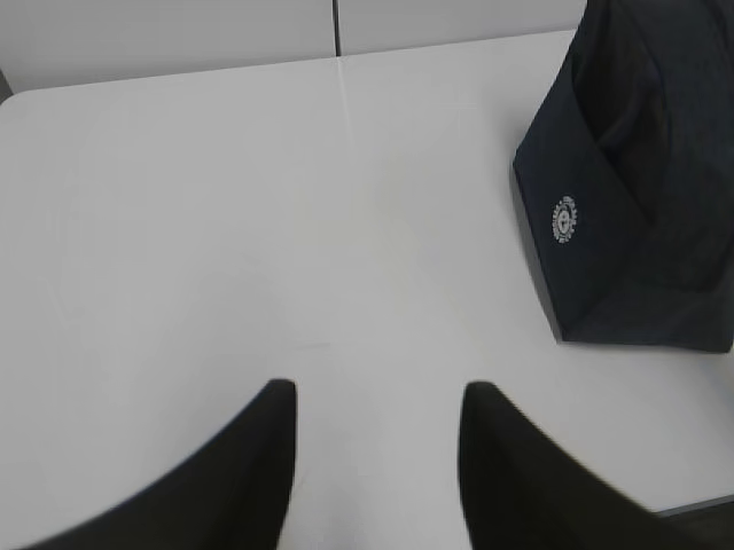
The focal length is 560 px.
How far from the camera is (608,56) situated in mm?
374

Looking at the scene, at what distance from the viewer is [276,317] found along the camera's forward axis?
17.31 inches

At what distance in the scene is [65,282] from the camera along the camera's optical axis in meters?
0.469

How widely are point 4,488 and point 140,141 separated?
1.197ft

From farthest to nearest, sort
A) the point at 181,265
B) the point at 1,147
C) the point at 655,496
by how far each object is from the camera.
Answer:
the point at 1,147 → the point at 181,265 → the point at 655,496

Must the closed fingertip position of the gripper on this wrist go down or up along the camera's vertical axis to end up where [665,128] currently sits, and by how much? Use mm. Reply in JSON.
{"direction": "up", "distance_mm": 107}

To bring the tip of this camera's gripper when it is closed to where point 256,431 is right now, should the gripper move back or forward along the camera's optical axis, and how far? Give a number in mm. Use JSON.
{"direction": "back", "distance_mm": 29}

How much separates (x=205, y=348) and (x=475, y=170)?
0.306 meters

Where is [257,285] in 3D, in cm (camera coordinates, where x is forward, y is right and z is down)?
(46.2, -9.0, 2.4)

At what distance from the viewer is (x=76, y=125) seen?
62.5 cm

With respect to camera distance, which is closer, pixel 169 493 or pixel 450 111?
pixel 169 493

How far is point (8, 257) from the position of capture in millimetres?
490

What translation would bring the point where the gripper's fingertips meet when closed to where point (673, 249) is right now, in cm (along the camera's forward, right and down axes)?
(20.8, 17.4, -3.9)

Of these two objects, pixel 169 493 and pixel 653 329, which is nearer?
pixel 169 493

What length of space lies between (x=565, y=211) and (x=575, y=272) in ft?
0.157

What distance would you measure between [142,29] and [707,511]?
70.4 centimetres

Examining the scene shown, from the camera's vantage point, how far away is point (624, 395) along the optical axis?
0.389 m

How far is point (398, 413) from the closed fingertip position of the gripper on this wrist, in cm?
27.4

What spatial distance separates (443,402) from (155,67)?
55.3 centimetres

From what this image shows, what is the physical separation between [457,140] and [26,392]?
1.447 feet

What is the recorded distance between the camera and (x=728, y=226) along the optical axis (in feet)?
1.024

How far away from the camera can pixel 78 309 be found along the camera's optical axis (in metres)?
0.449

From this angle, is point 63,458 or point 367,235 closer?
point 63,458

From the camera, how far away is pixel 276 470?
0.099 metres

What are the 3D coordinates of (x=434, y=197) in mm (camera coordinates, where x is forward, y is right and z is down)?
(531, 63, -55)

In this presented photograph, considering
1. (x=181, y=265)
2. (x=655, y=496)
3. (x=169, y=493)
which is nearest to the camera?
(x=169, y=493)

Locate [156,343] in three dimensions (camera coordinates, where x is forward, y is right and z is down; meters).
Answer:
(0.426, -0.158, 0.065)
